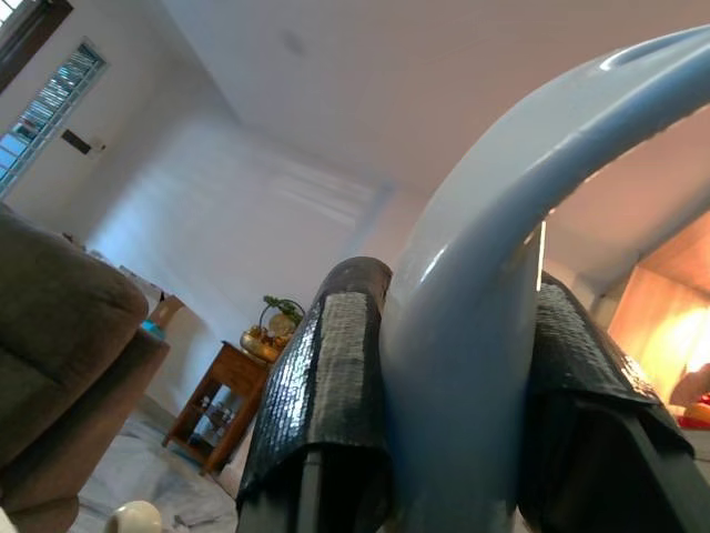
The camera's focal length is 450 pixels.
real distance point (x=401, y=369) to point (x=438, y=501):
1.9 cm.
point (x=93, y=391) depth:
92.0 cm.
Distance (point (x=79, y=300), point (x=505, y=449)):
100.9 cm.
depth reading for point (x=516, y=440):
6.2 cm.
